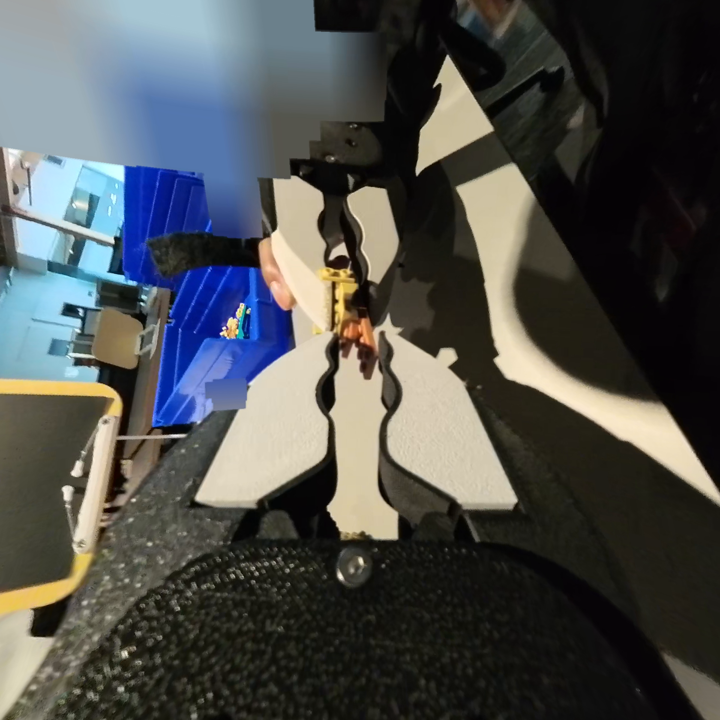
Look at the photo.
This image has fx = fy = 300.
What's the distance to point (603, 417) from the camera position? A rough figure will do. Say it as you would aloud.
Fifteen centimetres.
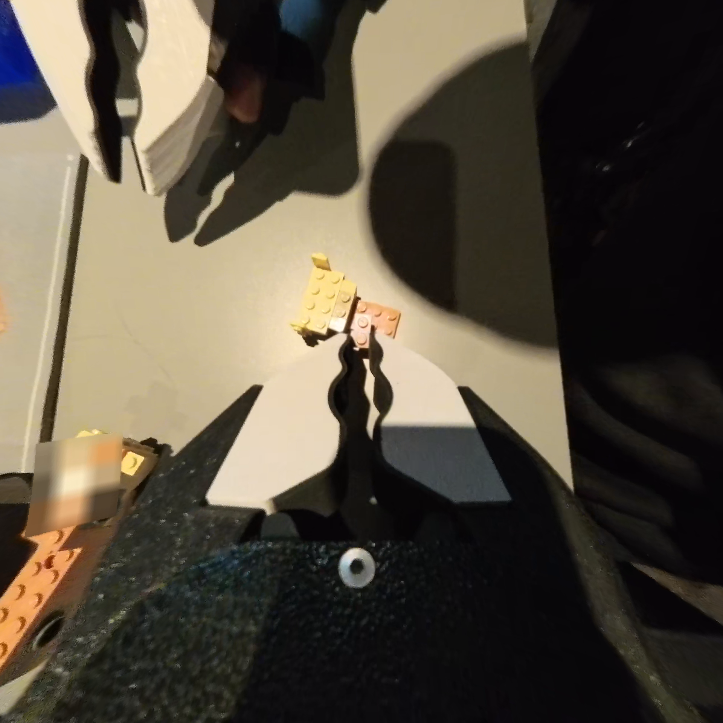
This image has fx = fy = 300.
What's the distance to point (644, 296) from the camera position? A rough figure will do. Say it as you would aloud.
Sixteen centimetres.
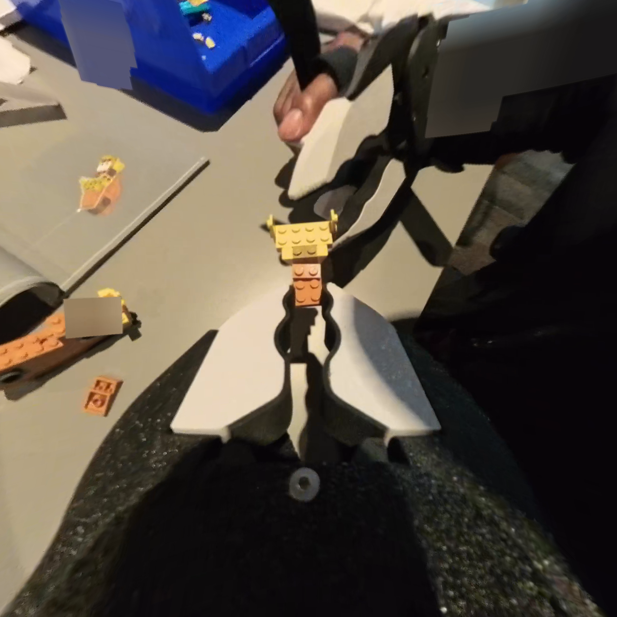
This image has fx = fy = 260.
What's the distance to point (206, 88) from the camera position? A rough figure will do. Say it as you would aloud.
Twenty-six centimetres.
